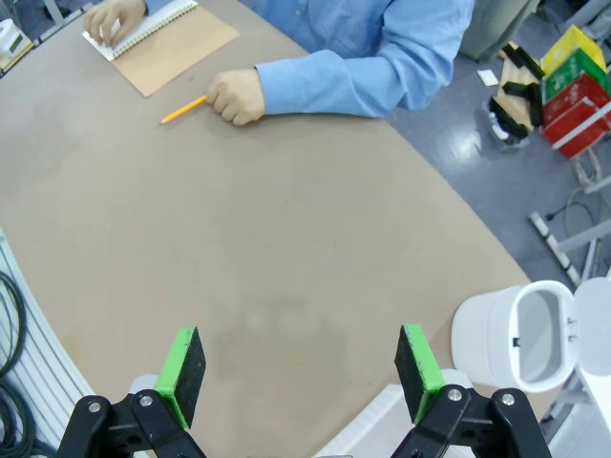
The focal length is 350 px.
- point (x=232, y=433) to the notebook at (x=180, y=49) straight line (centimetres): 61.5
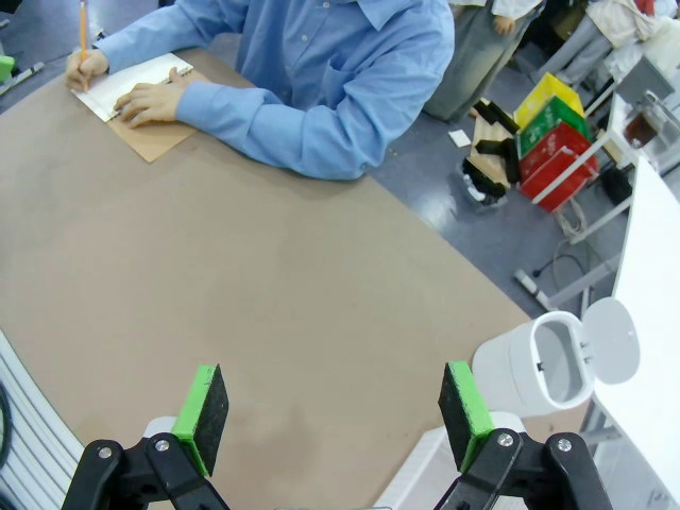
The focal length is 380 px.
- point (x=581, y=207) to the page at (x=128, y=84) straight line (centimetres): 281.5
